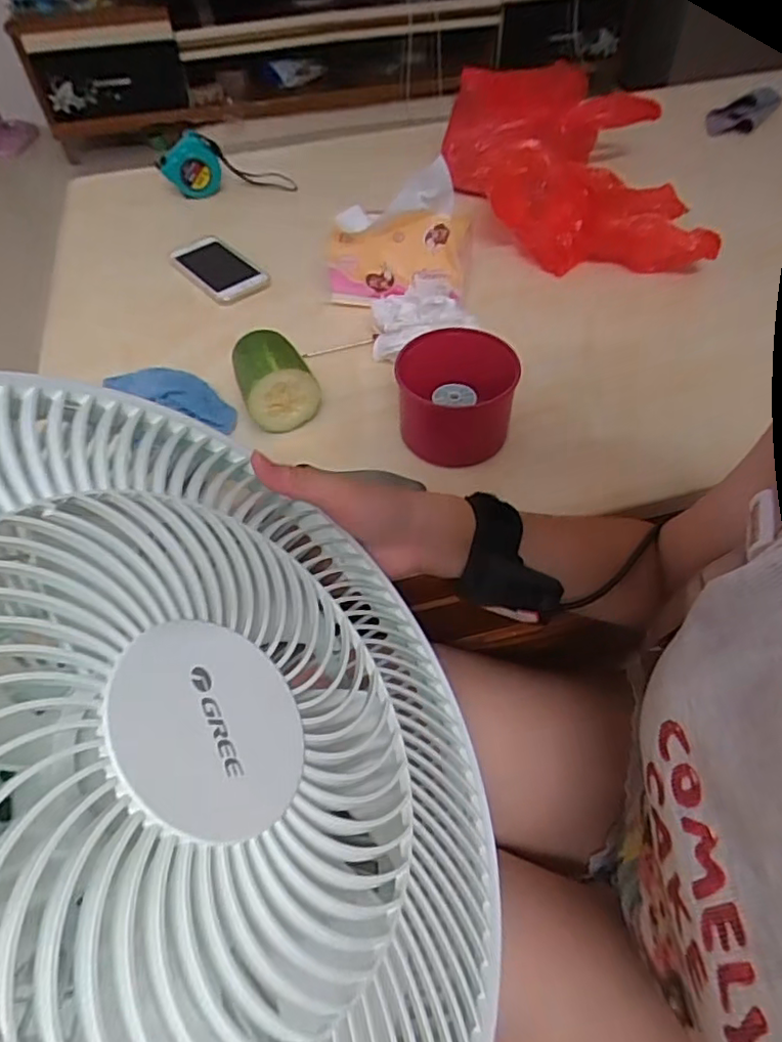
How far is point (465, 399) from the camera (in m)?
0.50
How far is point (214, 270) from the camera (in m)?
0.75
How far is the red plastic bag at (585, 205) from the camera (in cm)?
74.0
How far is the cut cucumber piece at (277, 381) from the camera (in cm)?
57.5
